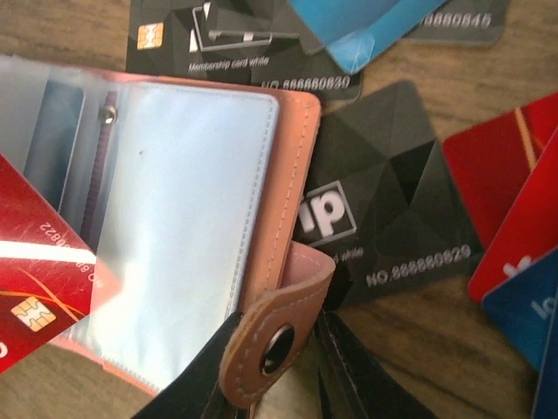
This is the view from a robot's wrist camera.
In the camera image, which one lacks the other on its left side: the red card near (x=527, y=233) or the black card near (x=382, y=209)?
the black card

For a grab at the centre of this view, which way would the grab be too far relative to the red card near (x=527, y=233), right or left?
left

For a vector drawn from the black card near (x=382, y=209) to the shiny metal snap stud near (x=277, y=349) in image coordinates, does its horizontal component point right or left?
left

